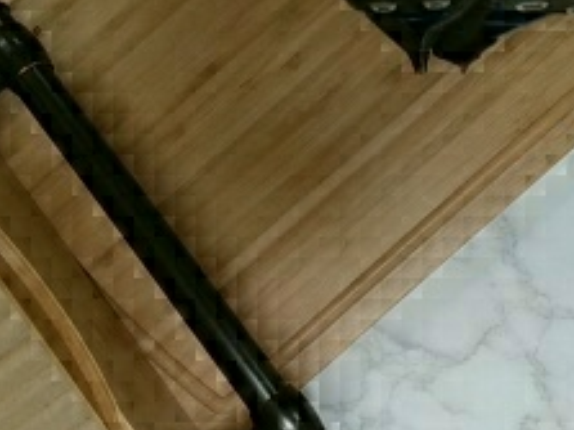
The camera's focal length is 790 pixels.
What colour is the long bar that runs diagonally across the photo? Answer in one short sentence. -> The long bar is black.
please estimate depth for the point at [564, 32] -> Around 450 millimeters
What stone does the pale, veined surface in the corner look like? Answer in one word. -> Marble
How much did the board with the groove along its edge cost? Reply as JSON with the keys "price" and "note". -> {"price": null, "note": "The photo can't show what the board cost."}
